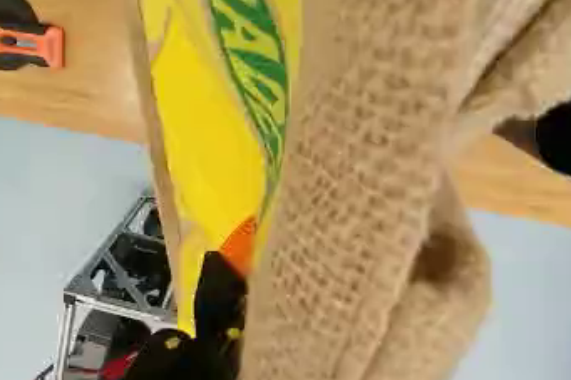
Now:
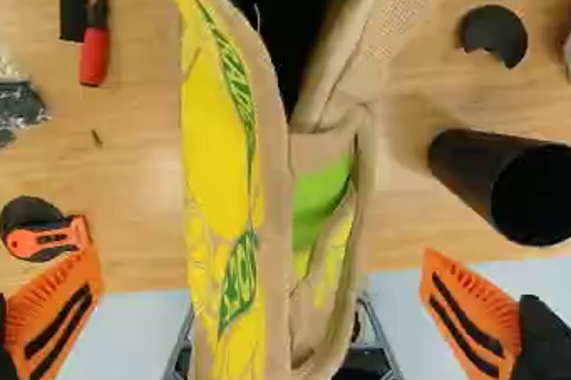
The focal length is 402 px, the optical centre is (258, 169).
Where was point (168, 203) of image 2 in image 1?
hidden
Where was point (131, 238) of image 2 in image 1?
[111, 72]
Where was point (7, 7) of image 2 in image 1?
out of view
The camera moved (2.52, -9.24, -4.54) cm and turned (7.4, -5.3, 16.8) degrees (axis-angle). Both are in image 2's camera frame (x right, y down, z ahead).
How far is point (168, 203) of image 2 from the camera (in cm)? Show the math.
Match in image 1: hidden, so can't triangulate
Depth by eye: about 50.0 cm
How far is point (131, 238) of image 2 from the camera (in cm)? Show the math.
Match in image 1: (111, 72)
Lens distortion: small
Without the rotation = (111, 72) rotated by (-7.4, 5.3, -16.8) degrees = (140, 166)
Shift in y = 166 - 238 = -72 px
Pixels from centre = 166 - 169 = -3 px
Depth = (focal length * move down - pixels from centre * move ahead) / shift = (402 * (-9.24) - (-3) * (-4.54)) / (-72) = (-3714.48 - 13.62) / (-72) = -3728.1 / (-72) = 51.8 cm
